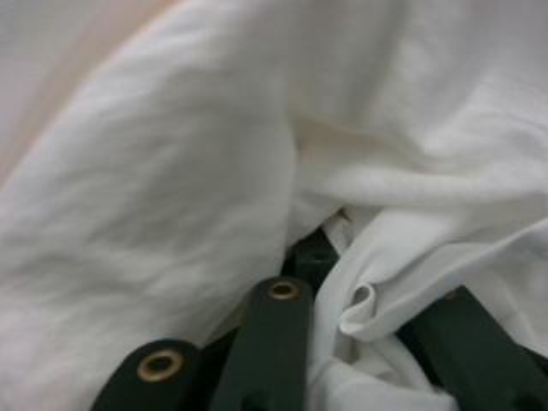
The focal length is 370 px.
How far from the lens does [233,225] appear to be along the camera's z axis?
95 mm

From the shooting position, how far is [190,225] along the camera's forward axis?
94mm

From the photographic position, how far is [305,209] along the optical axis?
0.100 m

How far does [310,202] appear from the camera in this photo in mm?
99

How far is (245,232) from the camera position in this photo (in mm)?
95

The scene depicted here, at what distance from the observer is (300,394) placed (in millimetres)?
51

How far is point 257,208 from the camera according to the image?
9.6 cm
